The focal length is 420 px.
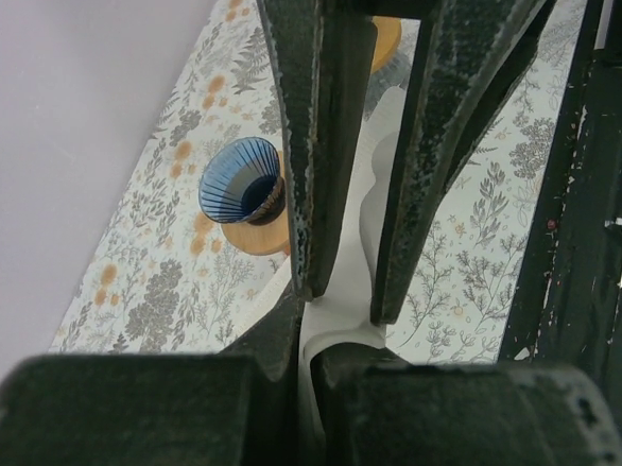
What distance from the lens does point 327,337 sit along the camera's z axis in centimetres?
8.9

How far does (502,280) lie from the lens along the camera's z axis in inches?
17.55

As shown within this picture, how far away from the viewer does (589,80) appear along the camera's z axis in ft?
1.559

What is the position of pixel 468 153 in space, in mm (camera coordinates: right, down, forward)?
(37, -19, 96)

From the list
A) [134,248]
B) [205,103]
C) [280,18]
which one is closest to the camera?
[280,18]

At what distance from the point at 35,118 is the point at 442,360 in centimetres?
70.4

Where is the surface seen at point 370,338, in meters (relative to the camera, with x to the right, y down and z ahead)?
(0.013, 0.023, 0.089)

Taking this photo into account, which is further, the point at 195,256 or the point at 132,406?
the point at 195,256

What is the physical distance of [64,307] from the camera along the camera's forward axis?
2.490 ft

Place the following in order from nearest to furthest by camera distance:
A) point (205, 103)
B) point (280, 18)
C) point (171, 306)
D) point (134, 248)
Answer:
point (280, 18), point (171, 306), point (134, 248), point (205, 103)

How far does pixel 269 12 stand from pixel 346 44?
1.7 cm

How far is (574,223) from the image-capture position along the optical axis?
16.96 inches

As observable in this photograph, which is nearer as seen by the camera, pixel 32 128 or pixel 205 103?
pixel 32 128

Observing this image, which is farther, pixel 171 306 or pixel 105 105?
pixel 105 105

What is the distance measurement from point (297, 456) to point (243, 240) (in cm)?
37.9

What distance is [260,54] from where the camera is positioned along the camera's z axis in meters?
0.767

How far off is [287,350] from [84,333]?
29.99 inches

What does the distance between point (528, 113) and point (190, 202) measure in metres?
0.524

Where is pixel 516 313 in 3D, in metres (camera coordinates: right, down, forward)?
(0.217, 0.085, 0.436)

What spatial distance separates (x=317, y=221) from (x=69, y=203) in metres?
0.785

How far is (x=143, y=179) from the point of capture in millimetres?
794

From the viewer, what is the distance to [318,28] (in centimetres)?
6.4

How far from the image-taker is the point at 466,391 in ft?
0.105
